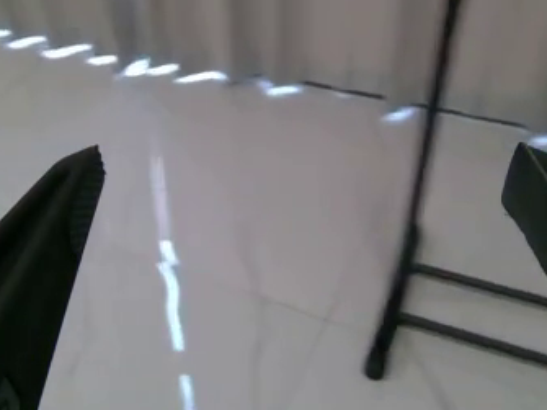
- pixel (x=144, y=164) camera depth: 1.39 m
- camera range to pixel (x=131, y=36): 1.79 m
- front-most of pixel (x=309, y=213), pixel (x=217, y=296): pixel (x=217, y=296)
- depth at pixel (x=330, y=232): 1.20 m
- pixel (x=102, y=232) camera range: 1.17 m
- depth reading for pixel (x=368, y=206): 1.28 m
